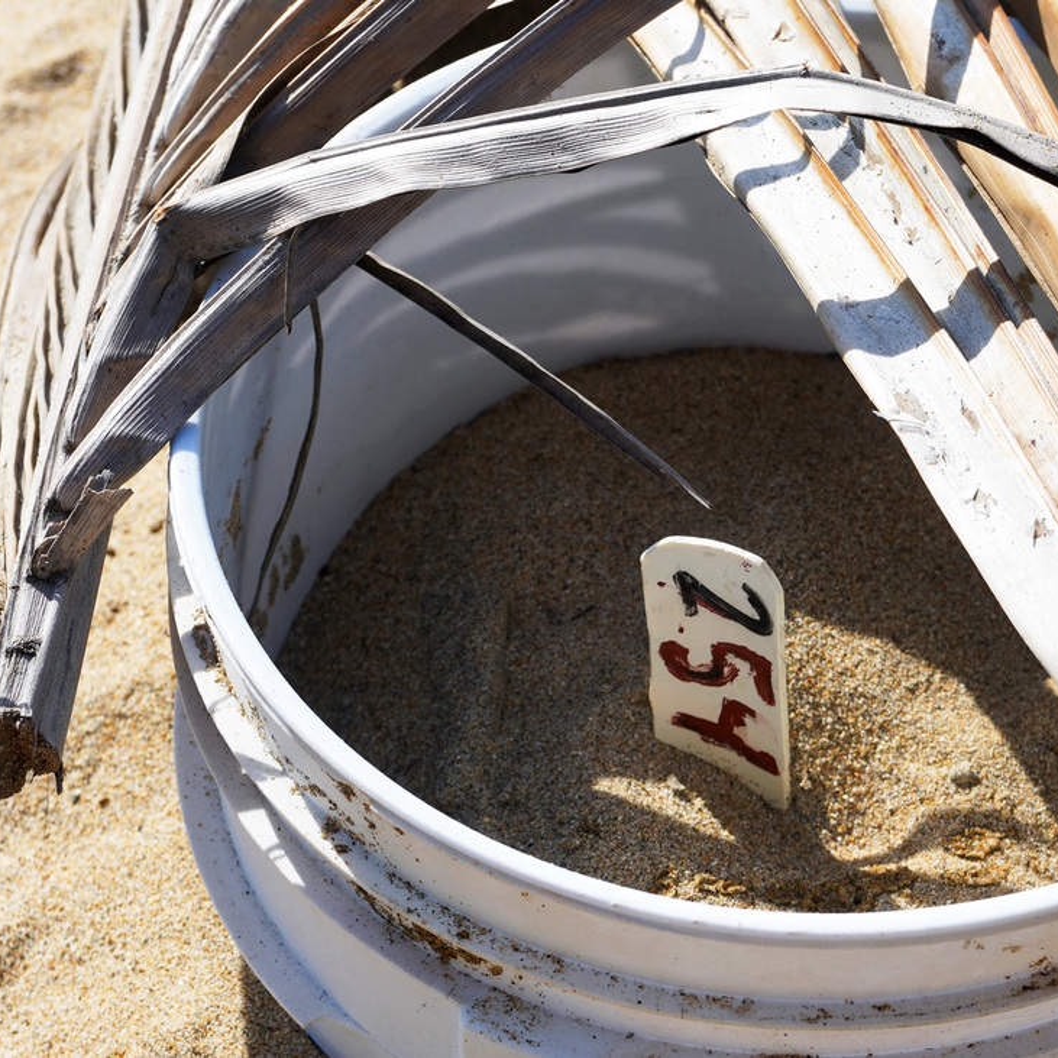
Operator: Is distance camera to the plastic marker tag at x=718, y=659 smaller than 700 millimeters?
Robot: yes
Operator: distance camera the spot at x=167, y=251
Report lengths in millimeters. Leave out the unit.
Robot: 474
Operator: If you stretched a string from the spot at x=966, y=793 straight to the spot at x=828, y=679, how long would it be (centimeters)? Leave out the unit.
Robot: 5
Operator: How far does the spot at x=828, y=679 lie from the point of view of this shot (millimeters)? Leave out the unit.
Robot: 572
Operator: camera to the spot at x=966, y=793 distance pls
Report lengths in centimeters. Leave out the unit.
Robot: 55
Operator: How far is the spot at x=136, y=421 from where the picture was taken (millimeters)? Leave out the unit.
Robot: 450
